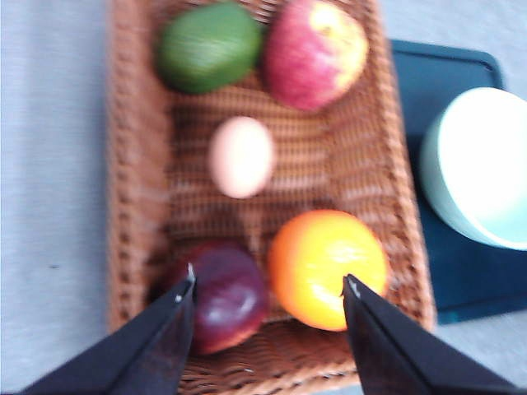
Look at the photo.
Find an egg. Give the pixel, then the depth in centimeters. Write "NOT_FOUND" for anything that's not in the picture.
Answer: (240, 157), 24.9 cm
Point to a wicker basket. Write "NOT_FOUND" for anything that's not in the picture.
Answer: (136, 164)
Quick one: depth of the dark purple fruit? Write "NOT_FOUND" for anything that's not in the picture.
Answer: 20.3 cm
